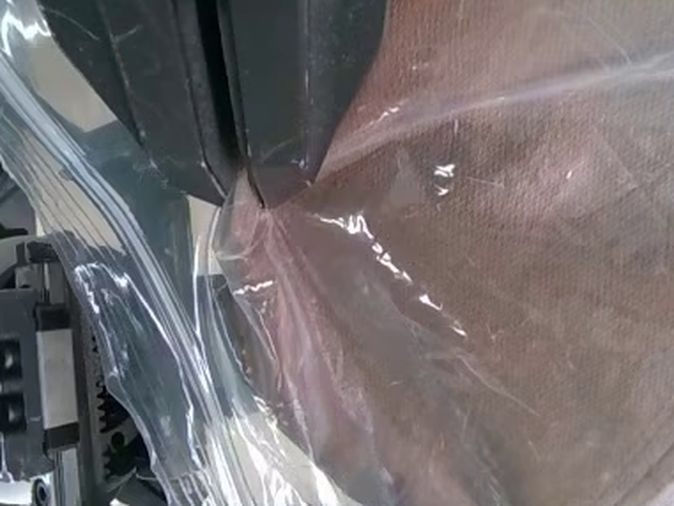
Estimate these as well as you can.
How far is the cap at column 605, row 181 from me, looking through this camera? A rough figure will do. 4 inches.
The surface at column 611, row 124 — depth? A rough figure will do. 4 inches.
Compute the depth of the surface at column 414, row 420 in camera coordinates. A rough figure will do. 5 inches.
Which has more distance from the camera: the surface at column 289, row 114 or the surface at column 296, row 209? The surface at column 296, row 209.
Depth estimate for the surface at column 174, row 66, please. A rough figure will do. 3 inches.
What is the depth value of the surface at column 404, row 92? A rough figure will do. 4 inches.
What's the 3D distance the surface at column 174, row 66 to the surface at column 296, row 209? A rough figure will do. 2 inches.
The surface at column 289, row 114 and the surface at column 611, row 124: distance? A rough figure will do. 2 inches.
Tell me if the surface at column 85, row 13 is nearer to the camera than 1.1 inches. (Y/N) N.
